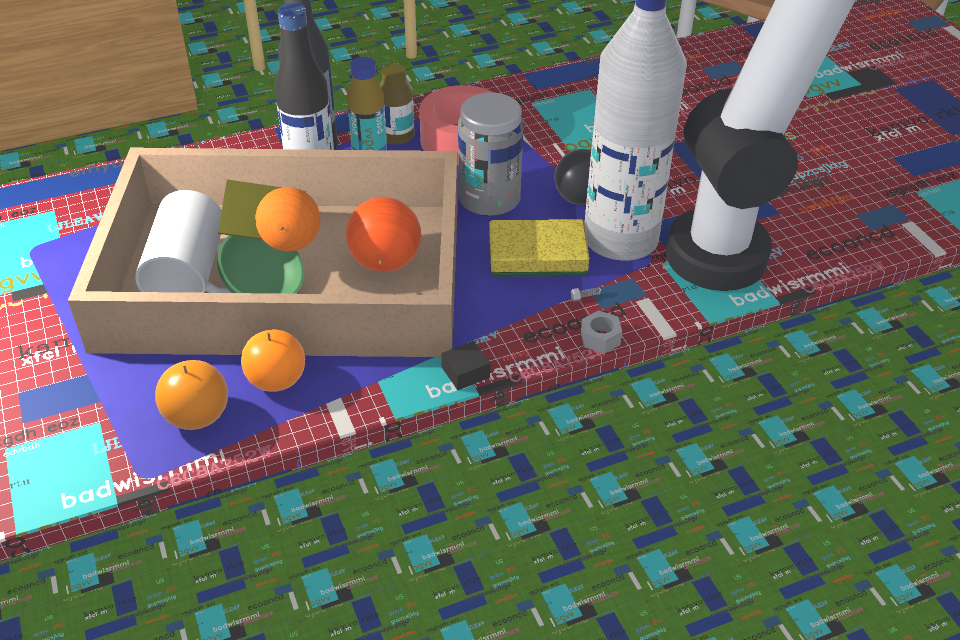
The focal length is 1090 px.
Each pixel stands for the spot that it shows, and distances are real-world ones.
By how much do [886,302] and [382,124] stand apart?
1.22 meters

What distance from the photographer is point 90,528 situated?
3.274ft

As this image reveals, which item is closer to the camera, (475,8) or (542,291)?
(542,291)

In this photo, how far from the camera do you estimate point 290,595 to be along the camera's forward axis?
1.64 meters

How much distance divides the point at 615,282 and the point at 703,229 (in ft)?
0.37

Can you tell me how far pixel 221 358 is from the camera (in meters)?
1.12

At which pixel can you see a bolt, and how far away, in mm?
[584,293], 1189 mm

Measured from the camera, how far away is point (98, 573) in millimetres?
1659

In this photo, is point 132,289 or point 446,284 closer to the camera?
point 446,284

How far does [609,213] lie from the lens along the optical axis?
1201mm

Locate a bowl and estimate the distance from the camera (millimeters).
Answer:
(258, 267), 1198 millimeters

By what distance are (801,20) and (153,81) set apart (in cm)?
181.1

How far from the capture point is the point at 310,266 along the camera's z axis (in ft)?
4.02

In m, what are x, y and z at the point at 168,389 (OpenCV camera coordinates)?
(-0.292, 0.065, 1.018)

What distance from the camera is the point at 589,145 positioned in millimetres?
1403

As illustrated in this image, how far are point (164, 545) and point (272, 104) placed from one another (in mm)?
1241

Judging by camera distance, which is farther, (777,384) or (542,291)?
(777,384)

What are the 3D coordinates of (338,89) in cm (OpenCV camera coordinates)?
(-34.3, -55.9, 263.6)

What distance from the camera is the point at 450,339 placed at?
111.1cm
